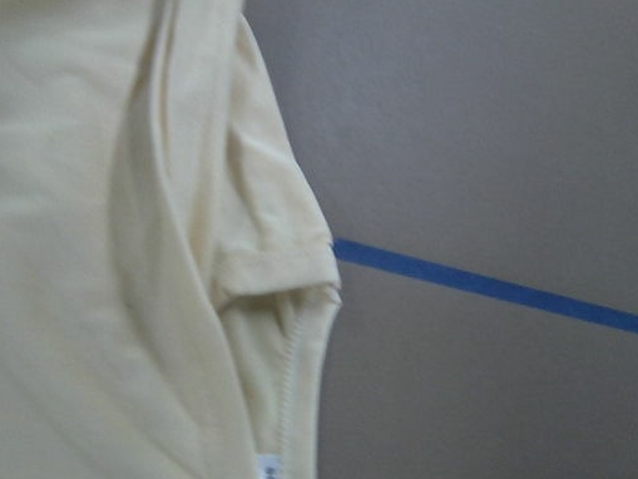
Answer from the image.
What is the distance between the camera and the point at (534, 394) in cm?

roughly 27.9 cm

What is the distance between the camera and the point at (77, 245) in cm?

roughly 21.5 cm

What is the distance between the camera and the point at (183, 463) in cm?

roughly 21.0 cm

What is the distance between the camera and the point at (354, 430) in cm?

roughly 24.5 cm

What is the distance between the camera and the point at (450, 8) in cm?

roughly 32.2 cm

What is the distance between the camera and the point at (108, 251) in cm?

roughly 21.8 cm

What's the z-distance of the point at (481, 442) from the camera in cm?

roughly 26.3 cm

Measure the point at (534, 394) to the point at (481, 442), straight line. Use cm.

roughly 3.8 cm

